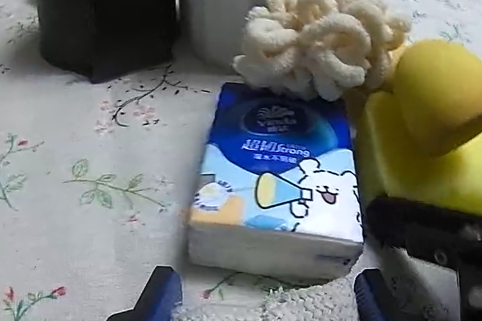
Q1. Viewed in portrait after a clockwise quarter-turn, does the yellow sponge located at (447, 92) lie toward the top or bottom?
A1. Bottom

Q2. If the robot collected items in top-down order as shown in the photo, which of the yellow sponge or the tissue pack would be collected earlier?
A2. The yellow sponge

Q3. Which side edge, left or right, would the yellow sponge leave the frame through if it took the shortest horizontal path out?
A3. Right

